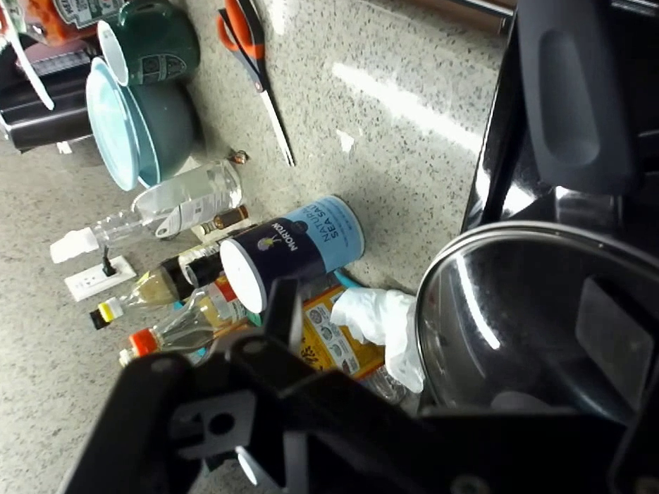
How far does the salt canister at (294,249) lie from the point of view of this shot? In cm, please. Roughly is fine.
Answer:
54 centimetres
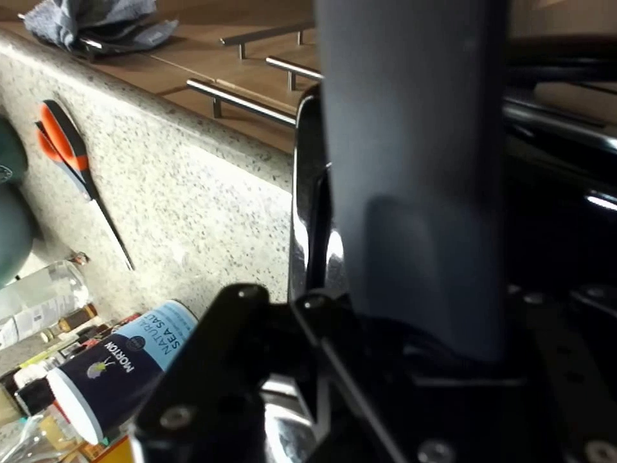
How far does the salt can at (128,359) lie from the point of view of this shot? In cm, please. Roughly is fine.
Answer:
47 centimetres
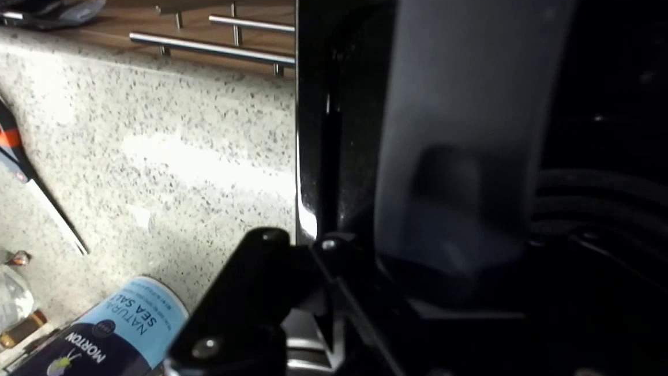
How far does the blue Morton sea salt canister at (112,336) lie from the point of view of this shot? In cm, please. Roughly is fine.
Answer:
38 centimetres
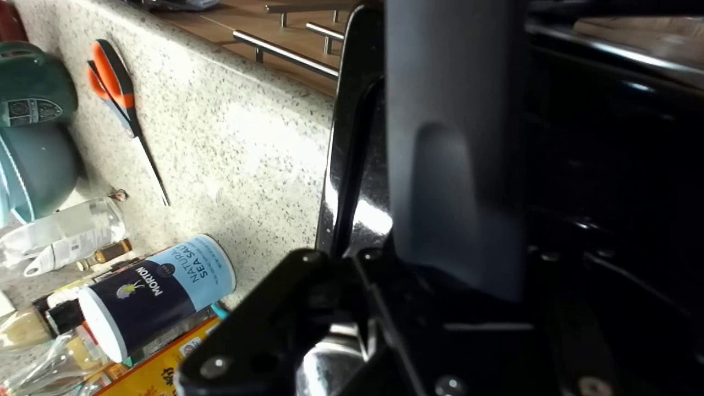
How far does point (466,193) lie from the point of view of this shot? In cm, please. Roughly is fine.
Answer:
12 centimetres
